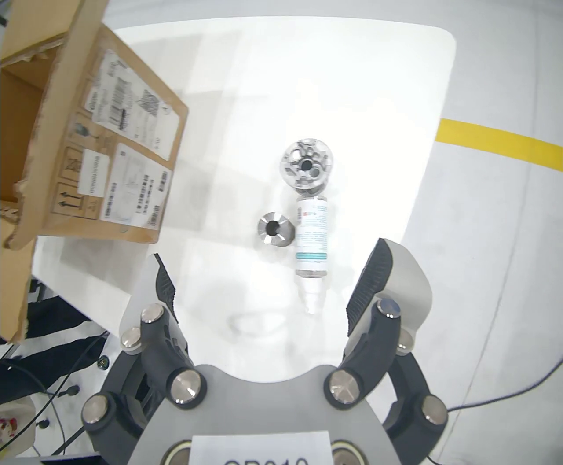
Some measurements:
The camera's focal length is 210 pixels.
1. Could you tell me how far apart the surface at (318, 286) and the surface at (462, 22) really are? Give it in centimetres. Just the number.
136.3
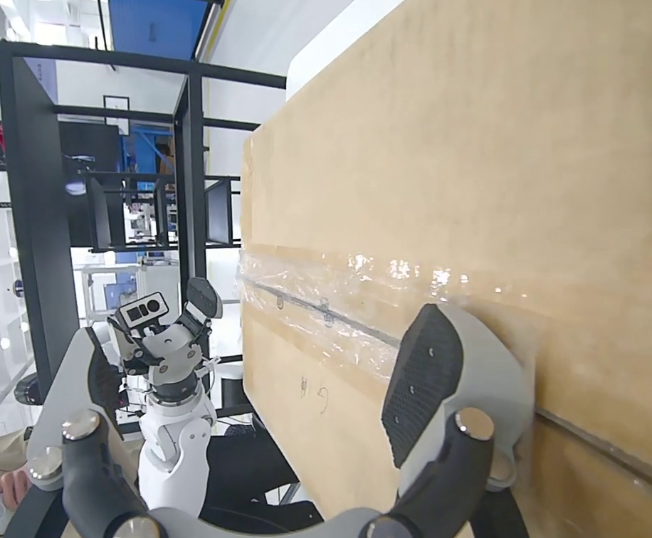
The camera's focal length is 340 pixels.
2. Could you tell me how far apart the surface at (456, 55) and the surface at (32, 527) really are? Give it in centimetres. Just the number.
15.4
